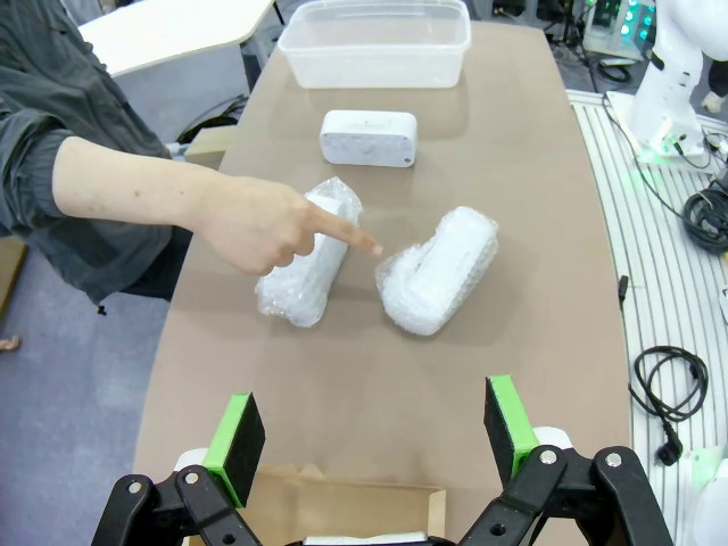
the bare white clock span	13.5 centimeters
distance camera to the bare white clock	54.7 centimeters
